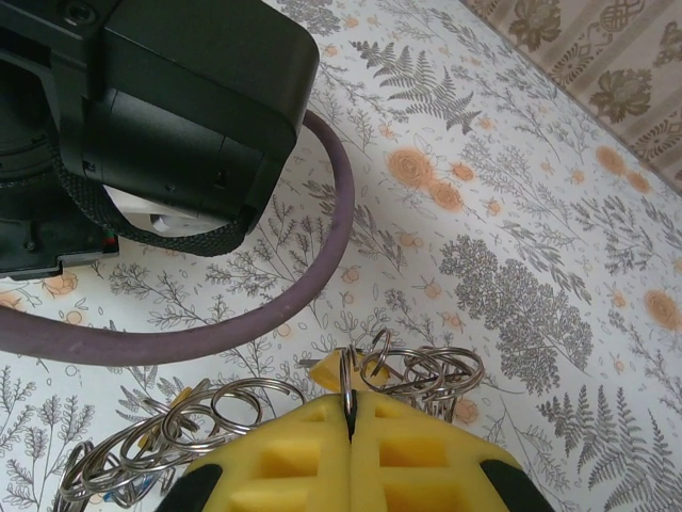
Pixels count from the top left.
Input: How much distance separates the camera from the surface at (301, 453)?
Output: 7.2 cm
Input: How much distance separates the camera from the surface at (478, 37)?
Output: 51.2 cm
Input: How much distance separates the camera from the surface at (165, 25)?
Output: 9.8 cm
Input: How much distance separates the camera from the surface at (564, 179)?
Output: 44.3 cm
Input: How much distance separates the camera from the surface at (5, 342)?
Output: 7.4 cm
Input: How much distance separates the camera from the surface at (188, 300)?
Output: 28.1 cm
